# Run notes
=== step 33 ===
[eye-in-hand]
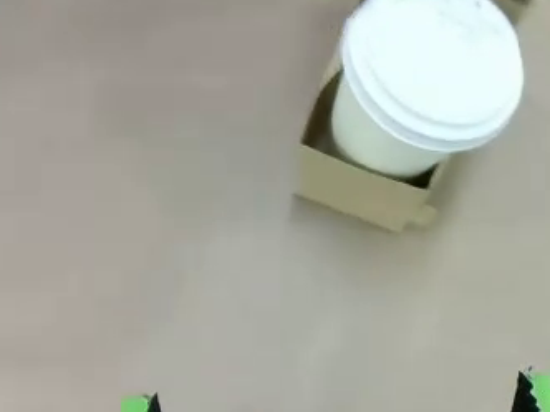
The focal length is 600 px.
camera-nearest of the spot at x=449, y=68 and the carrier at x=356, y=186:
spot at x=449, y=68
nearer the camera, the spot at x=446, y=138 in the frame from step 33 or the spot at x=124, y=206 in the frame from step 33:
spot at x=446, y=138 in the frame from step 33
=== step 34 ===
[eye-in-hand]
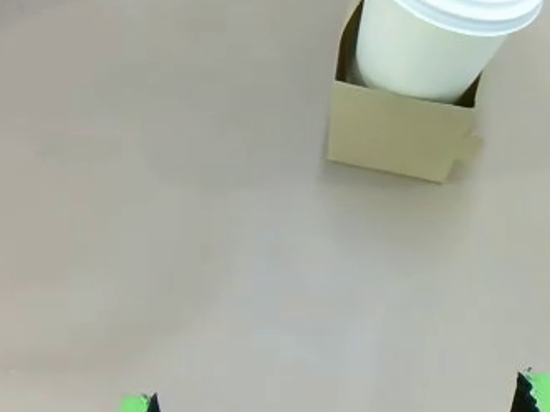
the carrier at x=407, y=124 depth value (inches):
14
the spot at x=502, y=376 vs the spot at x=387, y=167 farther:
spot at x=387, y=167
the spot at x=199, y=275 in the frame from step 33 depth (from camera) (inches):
16
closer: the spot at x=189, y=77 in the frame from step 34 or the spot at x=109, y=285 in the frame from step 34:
spot at x=109, y=285 in the frame from step 34
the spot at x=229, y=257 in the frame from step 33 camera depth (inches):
17
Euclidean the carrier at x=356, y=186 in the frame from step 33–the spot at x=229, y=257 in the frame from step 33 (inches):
4
